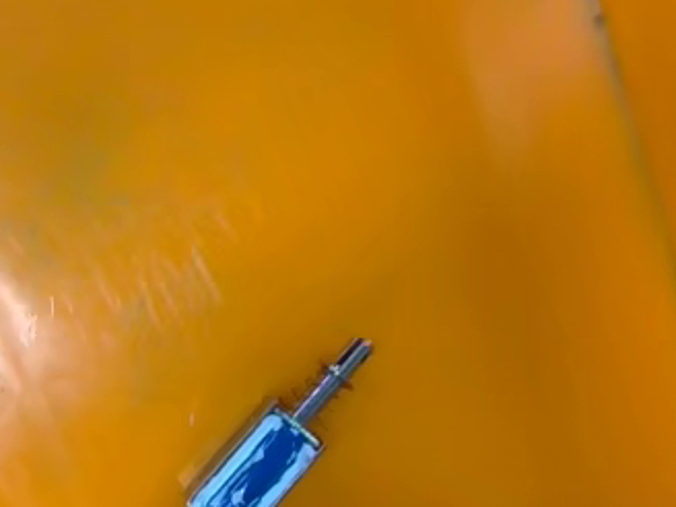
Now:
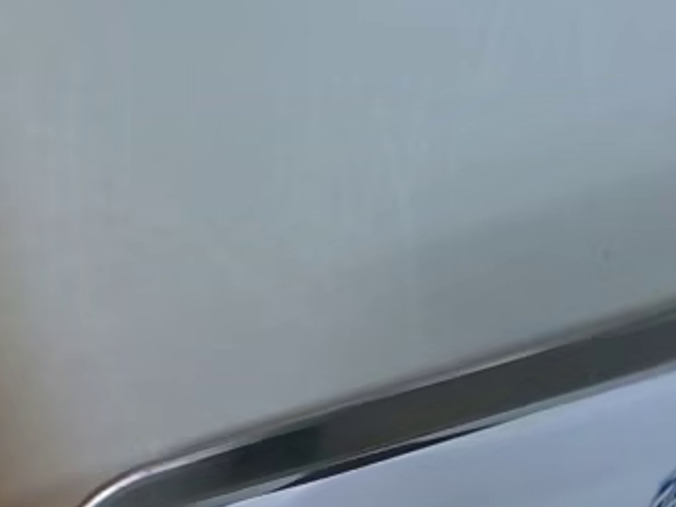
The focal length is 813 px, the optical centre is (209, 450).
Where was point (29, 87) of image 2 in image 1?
out of view
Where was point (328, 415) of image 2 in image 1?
out of view
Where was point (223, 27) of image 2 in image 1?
out of view
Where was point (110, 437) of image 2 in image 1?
out of view
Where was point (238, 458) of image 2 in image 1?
out of view
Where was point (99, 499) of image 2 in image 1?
out of view
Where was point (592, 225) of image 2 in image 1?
out of view
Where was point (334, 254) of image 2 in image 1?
out of view
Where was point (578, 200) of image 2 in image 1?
out of view
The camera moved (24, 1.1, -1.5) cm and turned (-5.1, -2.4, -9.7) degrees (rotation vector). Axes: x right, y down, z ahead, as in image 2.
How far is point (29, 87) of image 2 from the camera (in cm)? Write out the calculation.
Match in image 1: out of view, so can't triangulate
Depth ≈ 19.6 cm
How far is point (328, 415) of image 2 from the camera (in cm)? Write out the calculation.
Match in image 1: out of view, so can't triangulate
Depth ≈ 18.8 cm
